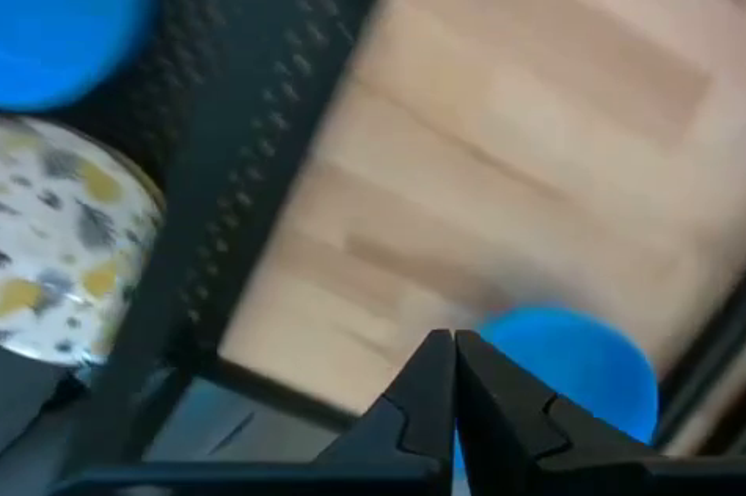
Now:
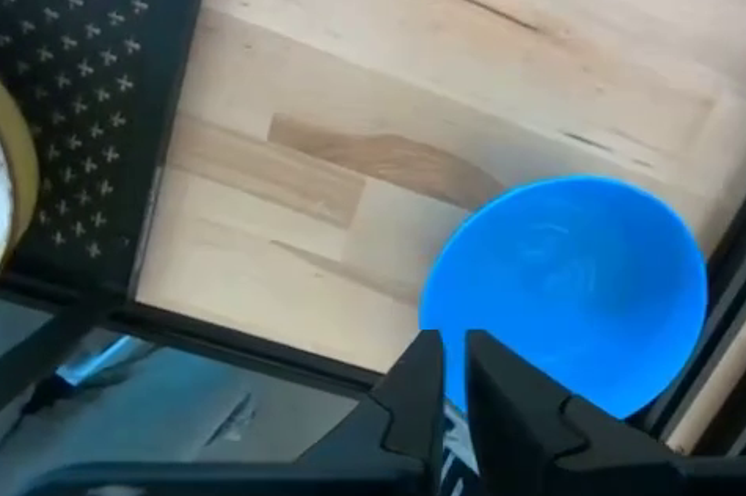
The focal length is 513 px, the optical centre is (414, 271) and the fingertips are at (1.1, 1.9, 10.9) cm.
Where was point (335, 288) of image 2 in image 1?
[377, 364]
